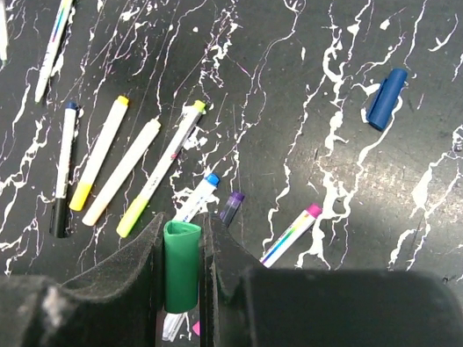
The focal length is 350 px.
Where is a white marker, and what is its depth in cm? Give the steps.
Position in the image: (148, 134)
Edges: (85, 224), (157, 121)
Span in the image = sqrt((157 - 85)^2 + (224 - 121)^2) = 126 px
Actual span: about 12.3 cm
Depth = focal length * actual span / span in the image = 350 * 12.3 / 126 = 34.2 cm
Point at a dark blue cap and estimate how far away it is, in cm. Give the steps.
Position in the image: (378, 115)
Edges: (374, 126), (398, 68)
Span in the image = sqrt((398 - 374)^2 + (126 - 68)^2) = 63 px
Actual span: about 4.3 cm
Depth = focal length * actual span / span in the image = 350 * 4.3 / 63 = 23.9 cm
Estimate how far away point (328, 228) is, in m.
0.254
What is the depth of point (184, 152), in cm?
30.8
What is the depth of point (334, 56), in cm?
26.1
